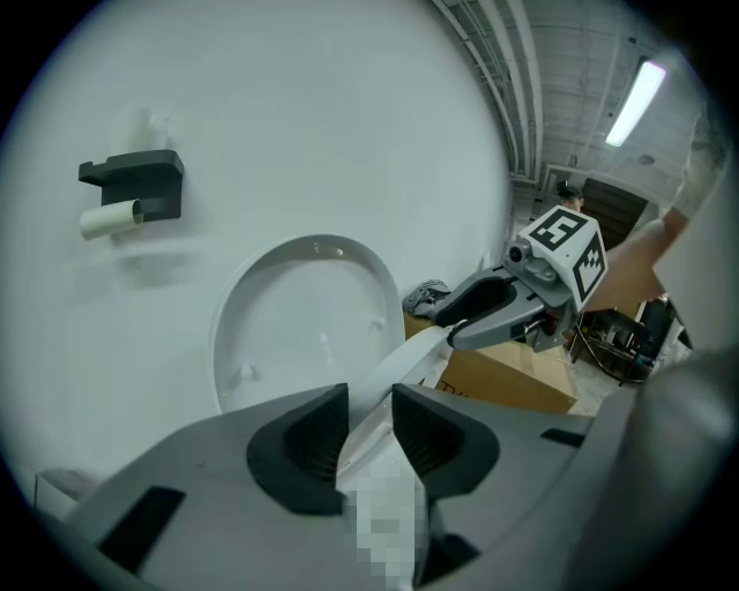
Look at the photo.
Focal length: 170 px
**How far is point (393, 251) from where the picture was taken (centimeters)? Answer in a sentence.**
Seen from the camera, point (393, 251) lies at a depth of 68.4 centimeters.

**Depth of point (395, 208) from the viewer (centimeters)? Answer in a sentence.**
Seen from the camera, point (395, 208) lies at a depth of 61.6 centimeters.

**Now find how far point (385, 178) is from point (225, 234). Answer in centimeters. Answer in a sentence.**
The straight-line distance between point (225, 234) and point (385, 178) is 51.0 centimeters.

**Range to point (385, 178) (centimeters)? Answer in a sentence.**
The camera's distance to point (385, 178) comes out to 53.4 centimeters.

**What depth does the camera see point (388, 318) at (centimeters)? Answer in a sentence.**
From the viewpoint of this photo, point (388, 318) is 38.5 centimeters away.

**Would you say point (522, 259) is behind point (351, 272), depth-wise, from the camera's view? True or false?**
false

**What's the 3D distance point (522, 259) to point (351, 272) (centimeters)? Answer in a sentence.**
A straight line from point (522, 259) to point (351, 272) would be 26.1 centimeters long.

